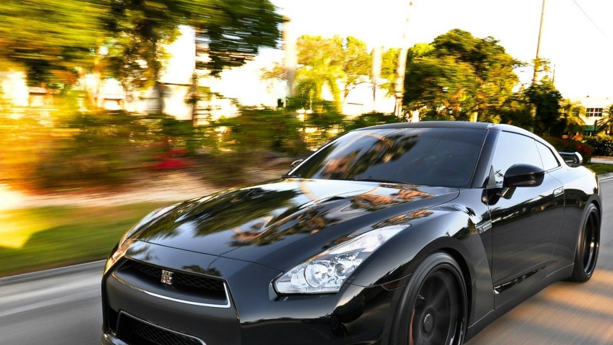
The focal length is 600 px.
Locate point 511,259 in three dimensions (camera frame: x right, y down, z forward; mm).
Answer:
(1305, 553, 3911)

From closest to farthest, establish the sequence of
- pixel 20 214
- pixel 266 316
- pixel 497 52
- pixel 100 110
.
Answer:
pixel 266 316 < pixel 20 214 < pixel 100 110 < pixel 497 52

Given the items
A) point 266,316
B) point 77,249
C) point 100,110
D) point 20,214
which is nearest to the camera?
point 266,316

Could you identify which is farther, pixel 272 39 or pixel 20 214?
pixel 272 39

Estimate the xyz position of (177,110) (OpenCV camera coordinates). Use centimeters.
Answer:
(-265, -126, 1211)

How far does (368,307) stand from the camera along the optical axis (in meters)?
2.64

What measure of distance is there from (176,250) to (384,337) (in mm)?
1057

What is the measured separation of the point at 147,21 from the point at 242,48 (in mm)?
2046

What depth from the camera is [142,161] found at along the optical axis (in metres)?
10.8

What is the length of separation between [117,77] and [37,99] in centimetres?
257

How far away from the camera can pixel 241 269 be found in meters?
2.65

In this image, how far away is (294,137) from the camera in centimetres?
1341

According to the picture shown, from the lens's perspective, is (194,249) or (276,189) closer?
(194,249)

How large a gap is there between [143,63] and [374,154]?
9.25m

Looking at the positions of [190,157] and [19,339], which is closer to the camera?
[19,339]

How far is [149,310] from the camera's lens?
2742 millimetres

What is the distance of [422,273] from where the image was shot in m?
2.95

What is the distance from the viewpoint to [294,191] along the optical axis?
12.3ft

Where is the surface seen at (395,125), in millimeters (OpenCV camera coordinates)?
(681, -368, 4696)

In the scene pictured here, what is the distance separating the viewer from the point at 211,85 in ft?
42.0

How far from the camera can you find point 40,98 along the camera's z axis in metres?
9.74

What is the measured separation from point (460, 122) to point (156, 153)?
25.0 feet

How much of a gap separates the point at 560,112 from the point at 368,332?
76.9ft
